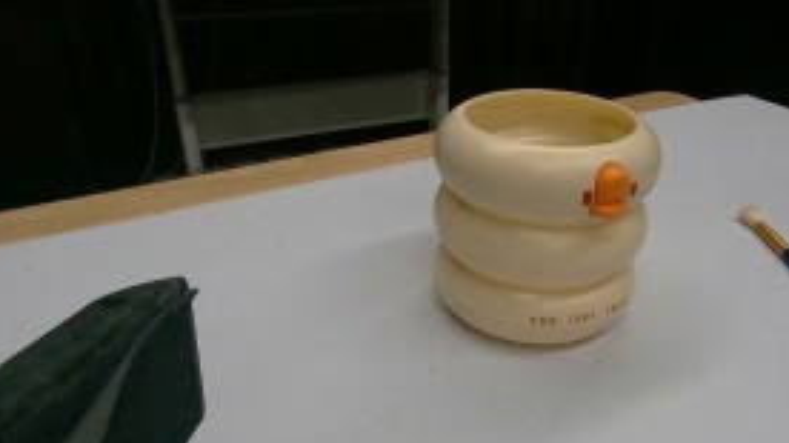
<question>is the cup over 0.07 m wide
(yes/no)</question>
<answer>Yes.</answer>
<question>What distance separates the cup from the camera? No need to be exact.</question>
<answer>0.26 m.</answer>
